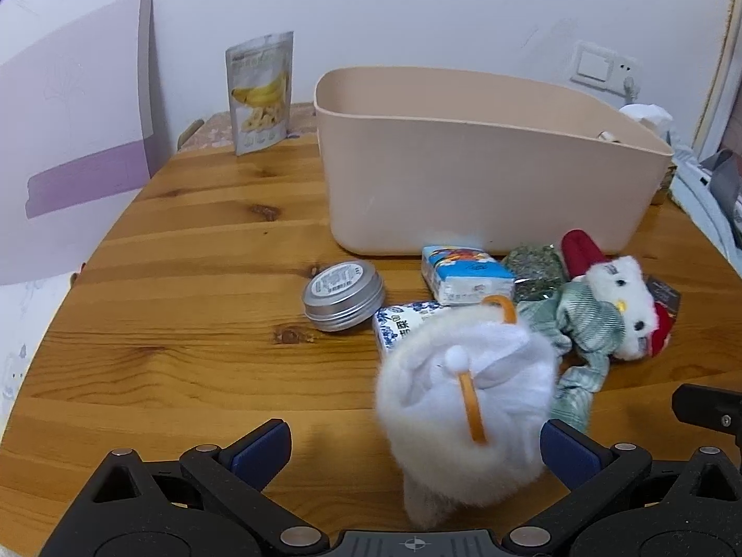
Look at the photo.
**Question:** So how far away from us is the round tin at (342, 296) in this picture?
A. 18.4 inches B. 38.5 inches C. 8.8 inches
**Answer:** C.

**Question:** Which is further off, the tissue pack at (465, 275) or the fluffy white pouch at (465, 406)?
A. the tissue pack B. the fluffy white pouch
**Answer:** A.

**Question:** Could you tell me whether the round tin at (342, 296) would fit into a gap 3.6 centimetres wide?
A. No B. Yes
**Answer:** A.

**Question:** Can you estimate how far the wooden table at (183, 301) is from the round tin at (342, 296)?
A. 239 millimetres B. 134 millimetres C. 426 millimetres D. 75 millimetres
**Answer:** B.

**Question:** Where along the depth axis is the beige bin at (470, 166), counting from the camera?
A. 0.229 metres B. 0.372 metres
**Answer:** A.

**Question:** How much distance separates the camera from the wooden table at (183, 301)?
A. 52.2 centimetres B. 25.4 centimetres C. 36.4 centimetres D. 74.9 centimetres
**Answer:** B.

